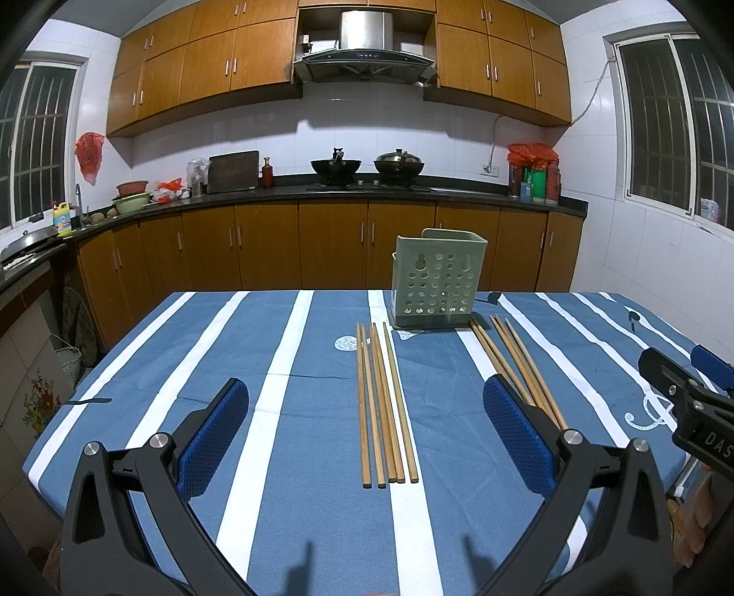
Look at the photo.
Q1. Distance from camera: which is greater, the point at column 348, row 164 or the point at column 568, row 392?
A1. The point at column 348, row 164.

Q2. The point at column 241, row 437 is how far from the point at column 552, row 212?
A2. I'd say 6.5 feet.

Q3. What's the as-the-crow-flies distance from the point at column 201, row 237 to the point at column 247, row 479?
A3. I get 5.4 feet.

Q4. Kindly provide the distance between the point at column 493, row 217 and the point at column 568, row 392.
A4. Roughly 4.9 feet.

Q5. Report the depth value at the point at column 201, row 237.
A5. The point at column 201, row 237 sits about 4.9 feet away.

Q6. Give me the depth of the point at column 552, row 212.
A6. Roughly 5.0 feet from the viewpoint.

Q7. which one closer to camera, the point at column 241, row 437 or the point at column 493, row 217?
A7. Closer: the point at column 241, row 437

